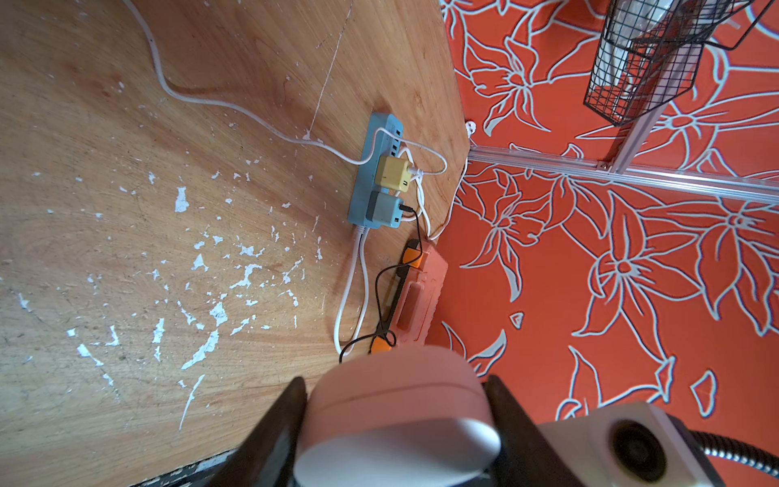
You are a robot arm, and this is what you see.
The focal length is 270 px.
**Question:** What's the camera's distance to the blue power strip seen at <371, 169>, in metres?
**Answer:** around 0.395 m

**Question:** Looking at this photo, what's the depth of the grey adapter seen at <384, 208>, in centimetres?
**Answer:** around 38.2 cm

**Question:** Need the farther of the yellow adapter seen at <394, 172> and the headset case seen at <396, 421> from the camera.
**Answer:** the yellow adapter

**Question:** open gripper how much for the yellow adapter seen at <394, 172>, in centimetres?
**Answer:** around 5.0 cm

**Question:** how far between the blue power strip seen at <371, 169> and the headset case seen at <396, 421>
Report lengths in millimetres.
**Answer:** around 357 mm

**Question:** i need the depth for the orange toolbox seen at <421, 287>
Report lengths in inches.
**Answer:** around 23.8 in

